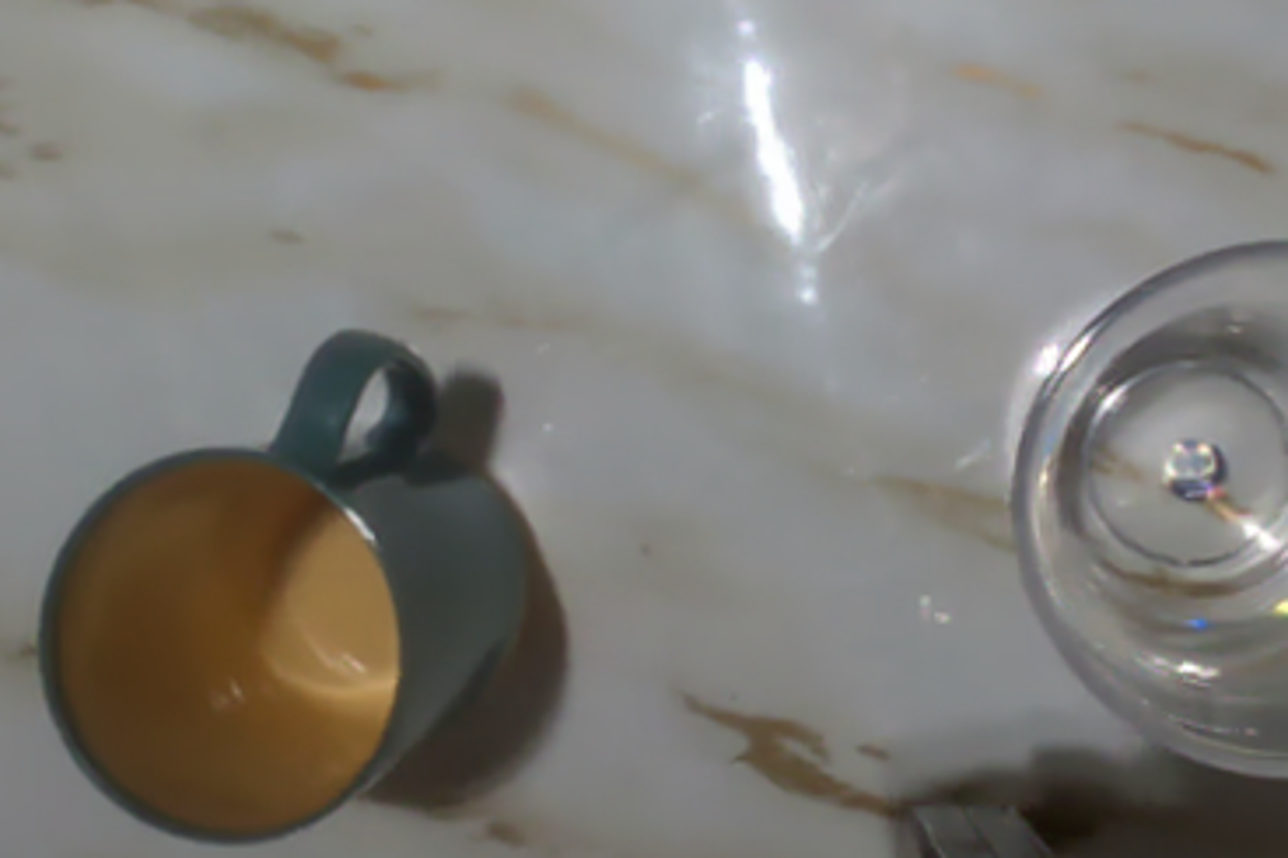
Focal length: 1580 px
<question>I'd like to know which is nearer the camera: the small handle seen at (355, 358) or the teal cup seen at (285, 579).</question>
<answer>That would be the small handle.</answer>
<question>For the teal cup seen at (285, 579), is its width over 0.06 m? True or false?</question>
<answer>true</answer>
